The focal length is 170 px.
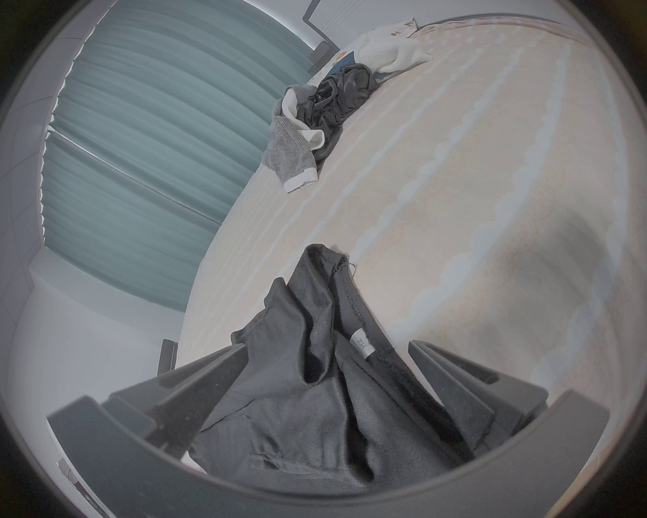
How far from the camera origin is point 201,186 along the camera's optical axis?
1.276 metres

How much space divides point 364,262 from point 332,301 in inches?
1.67

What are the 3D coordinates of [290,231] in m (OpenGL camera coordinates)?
(-0.050, 0.043, -0.269)

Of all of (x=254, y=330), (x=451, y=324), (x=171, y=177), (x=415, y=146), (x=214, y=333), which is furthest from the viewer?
(x=171, y=177)

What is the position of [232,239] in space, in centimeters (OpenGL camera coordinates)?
(-33.3, 7.1, -59.7)

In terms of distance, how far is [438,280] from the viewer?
0.097m

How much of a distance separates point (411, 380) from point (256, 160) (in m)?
1.643

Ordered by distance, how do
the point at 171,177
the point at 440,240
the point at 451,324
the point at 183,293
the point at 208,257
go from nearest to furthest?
the point at 451,324 < the point at 440,240 < the point at 208,257 < the point at 171,177 < the point at 183,293

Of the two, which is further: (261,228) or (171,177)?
(171,177)

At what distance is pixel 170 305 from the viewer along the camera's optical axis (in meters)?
1.928

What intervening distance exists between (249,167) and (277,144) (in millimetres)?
1298

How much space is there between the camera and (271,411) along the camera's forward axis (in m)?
0.132

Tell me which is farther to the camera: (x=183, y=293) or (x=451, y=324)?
(x=183, y=293)

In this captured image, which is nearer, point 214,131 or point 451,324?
point 451,324

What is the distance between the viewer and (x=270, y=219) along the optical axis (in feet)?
1.191

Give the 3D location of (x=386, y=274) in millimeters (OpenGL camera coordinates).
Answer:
(47, -12, -127)

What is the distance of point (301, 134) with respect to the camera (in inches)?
10.50

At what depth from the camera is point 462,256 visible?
0.299ft

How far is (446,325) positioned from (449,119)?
20.0 centimetres

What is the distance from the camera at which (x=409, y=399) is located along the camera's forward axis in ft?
0.240

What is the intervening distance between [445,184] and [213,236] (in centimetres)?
192.8

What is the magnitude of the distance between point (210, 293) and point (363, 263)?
1.996ft

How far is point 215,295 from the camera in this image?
19.01 inches
